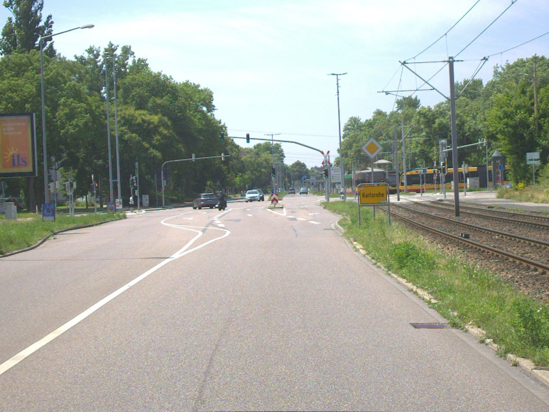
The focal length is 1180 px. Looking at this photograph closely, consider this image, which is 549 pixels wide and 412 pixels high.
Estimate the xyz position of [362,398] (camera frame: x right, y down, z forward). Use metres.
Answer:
(0.67, 1.44, 8.90)

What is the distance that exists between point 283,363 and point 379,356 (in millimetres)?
1044

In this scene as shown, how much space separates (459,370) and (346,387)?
53.0 inches

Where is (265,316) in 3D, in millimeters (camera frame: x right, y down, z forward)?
(-107, 1360, 14576)

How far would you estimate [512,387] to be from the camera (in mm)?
9267

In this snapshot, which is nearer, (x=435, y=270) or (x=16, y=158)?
(x=435, y=270)

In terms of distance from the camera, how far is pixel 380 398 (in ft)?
29.1

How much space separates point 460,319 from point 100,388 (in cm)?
562

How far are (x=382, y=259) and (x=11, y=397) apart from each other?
16.6m

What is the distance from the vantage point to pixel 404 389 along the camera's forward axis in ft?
30.4

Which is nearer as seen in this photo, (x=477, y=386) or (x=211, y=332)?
(x=477, y=386)

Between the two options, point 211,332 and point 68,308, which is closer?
point 211,332

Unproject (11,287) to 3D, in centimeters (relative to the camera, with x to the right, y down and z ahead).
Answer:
(-423, 131, 1896)

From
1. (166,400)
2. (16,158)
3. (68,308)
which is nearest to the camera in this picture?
(166,400)

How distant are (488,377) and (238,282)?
10117 mm

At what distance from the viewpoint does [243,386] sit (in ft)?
30.9

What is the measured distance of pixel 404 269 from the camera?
68.0 feet

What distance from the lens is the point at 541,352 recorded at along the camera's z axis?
10.4 metres

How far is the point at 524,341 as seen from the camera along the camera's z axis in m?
10.9

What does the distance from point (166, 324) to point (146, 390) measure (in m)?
4.58

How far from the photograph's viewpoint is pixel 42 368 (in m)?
10.3

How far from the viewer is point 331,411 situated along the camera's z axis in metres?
8.29

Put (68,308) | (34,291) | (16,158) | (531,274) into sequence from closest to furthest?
(68,308) < (34,291) < (531,274) < (16,158)
